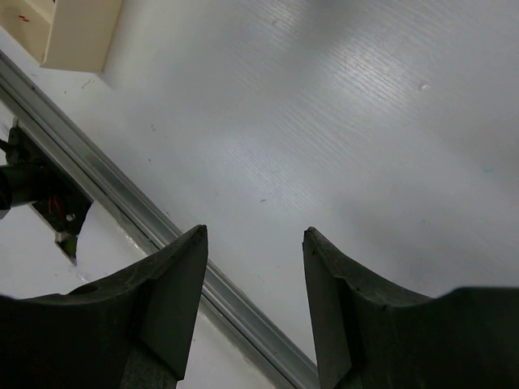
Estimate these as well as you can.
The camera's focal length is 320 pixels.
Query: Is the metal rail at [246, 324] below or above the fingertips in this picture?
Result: below
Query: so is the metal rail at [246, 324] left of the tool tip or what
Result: yes
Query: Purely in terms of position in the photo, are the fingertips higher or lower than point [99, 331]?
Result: higher
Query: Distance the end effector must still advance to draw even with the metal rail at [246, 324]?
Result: 1.6 in
